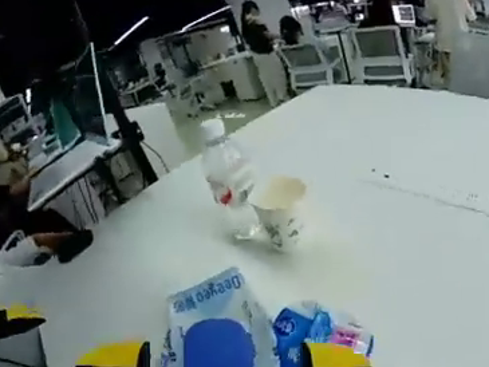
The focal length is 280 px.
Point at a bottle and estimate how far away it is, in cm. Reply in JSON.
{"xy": [228, 170], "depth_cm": 35.6}
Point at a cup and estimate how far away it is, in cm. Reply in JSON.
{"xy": [276, 201], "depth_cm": 34.1}
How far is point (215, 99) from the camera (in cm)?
473.9
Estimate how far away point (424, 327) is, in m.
0.209
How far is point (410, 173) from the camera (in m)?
0.398
